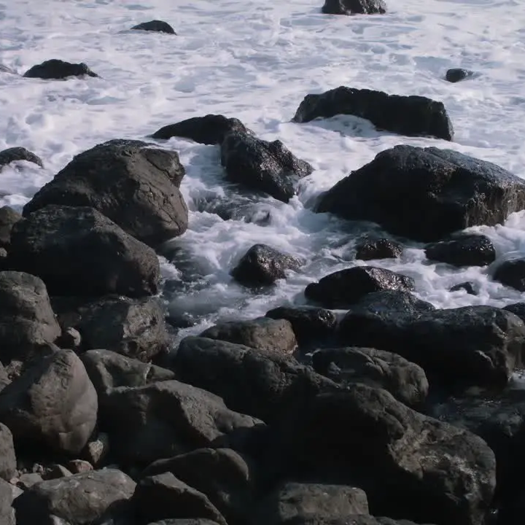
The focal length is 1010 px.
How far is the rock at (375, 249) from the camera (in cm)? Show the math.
Endpoints: (355, 249), (400, 245)
Actual size ≈ 36.2 cm
Size in pixels = √((400 − 355)² + (249 − 245)²) = 45 px
Depth = focal length × actual size ÷ size in pixels = 1010 × 36.2 ÷ 45 = 812.5 cm
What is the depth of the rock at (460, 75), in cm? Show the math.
Endpoints: (444, 74), (472, 74)
Actual size ≈ 37.2 cm
Size in pixels = 472 − 444 = 28 px
Depth = focal length × actual size ÷ size in pixels = 1010 × 37.2 ÷ 28 = 1341.9 cm
